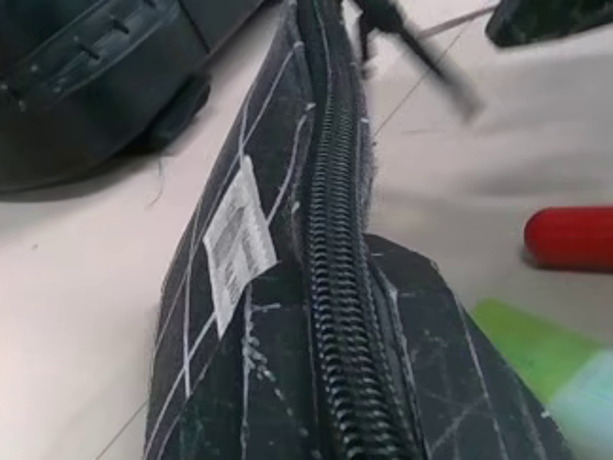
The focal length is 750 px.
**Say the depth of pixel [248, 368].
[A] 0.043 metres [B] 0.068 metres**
[B] 0.068 metres

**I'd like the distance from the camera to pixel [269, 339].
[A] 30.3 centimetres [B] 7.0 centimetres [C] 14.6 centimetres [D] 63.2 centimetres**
[B] 7.0 centimetres

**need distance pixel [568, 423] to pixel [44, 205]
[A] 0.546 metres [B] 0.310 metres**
[B] 0.310 metres

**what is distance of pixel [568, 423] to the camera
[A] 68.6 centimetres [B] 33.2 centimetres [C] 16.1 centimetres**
[C] 16.1 centimetres

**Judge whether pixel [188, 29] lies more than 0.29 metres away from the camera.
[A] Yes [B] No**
[A] Yes

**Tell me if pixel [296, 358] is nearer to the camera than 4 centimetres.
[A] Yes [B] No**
[B] No

